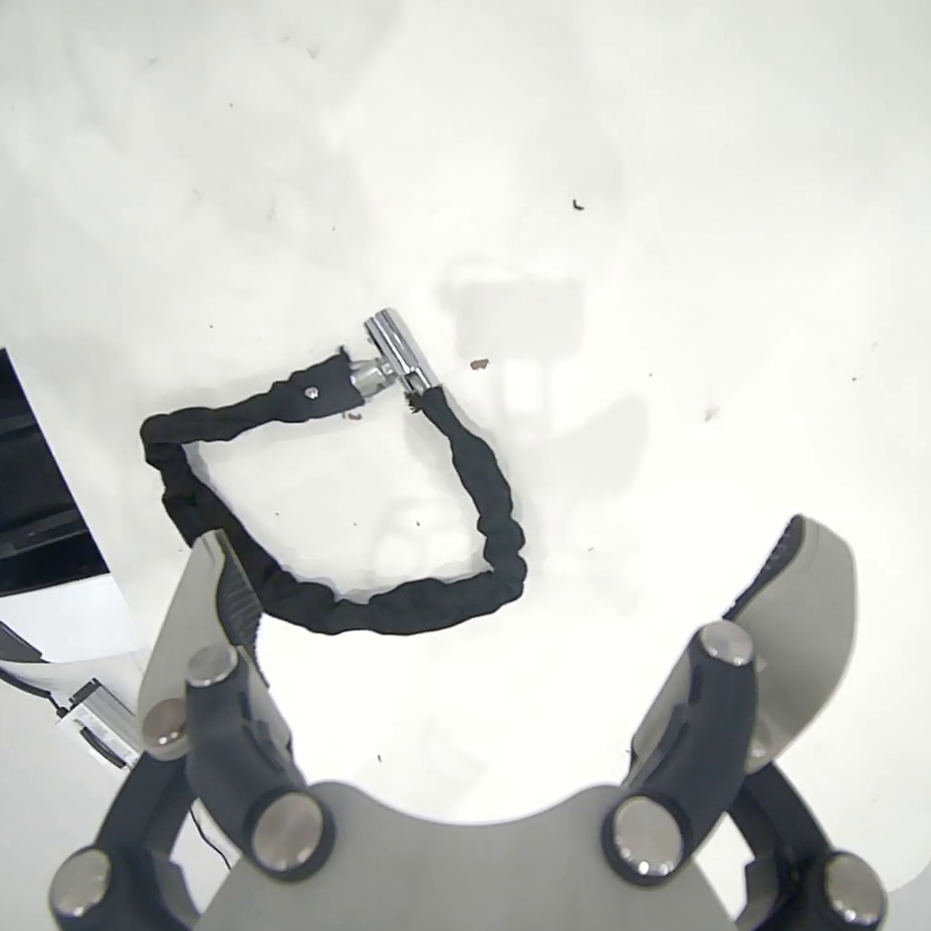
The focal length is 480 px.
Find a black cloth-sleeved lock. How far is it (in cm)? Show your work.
Location: (338, 384)
Endpoints: (283, 380), (400, 635)
Span in pixels = √((400 − 283)² + (635 − 380)²) = 281 px
Real span ≈ 17.1 cm
Distance from the camera = focal length × real span / span in pixels = 480 × 17.1 / 281 = 29.2 cm
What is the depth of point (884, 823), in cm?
36.4
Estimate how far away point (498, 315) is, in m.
0.26
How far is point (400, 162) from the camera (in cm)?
23.9
